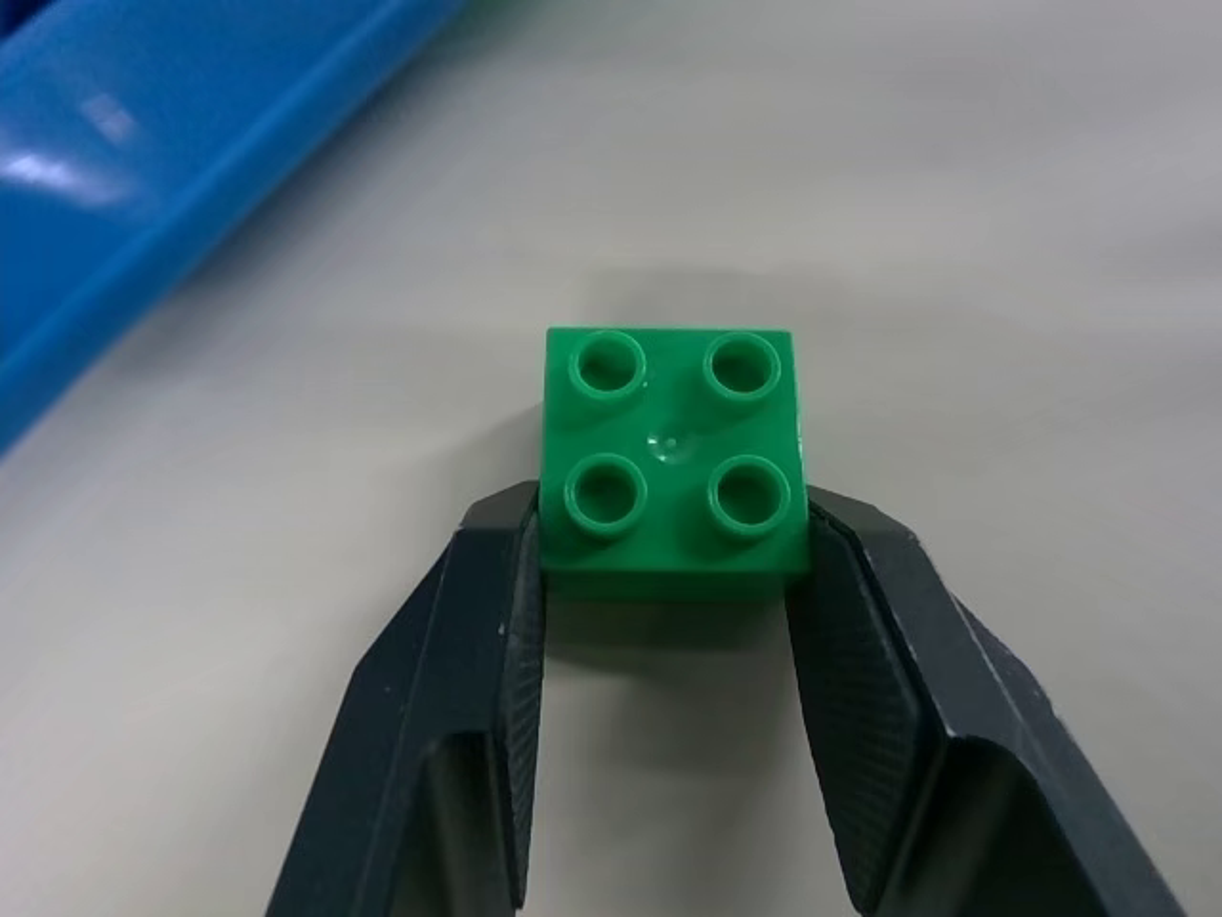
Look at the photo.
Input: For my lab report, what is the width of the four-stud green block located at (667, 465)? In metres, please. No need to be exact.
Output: 0.03 metres
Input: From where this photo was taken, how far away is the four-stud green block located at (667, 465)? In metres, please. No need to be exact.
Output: 0.09 metres
